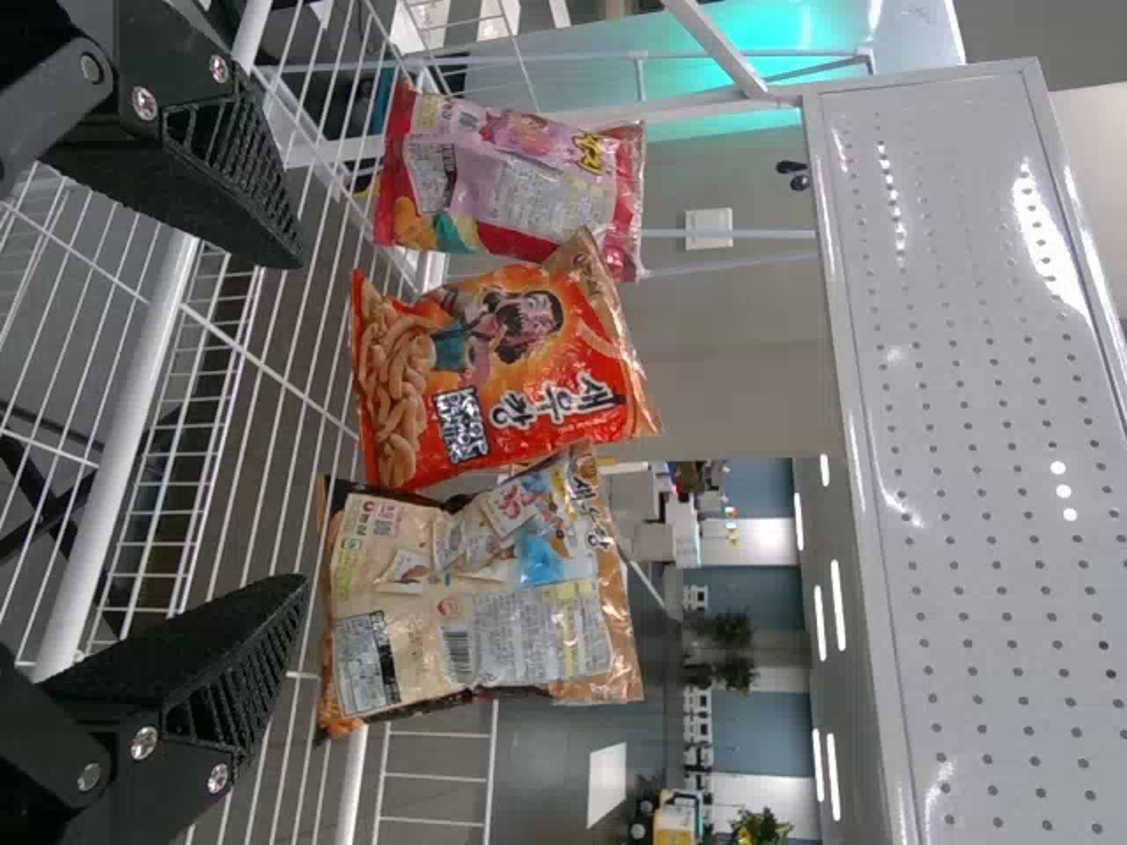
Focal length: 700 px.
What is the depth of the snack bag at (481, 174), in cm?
57.3
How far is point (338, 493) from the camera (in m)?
0.468
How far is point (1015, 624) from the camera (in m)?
0.423
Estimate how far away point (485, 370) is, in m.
0.493
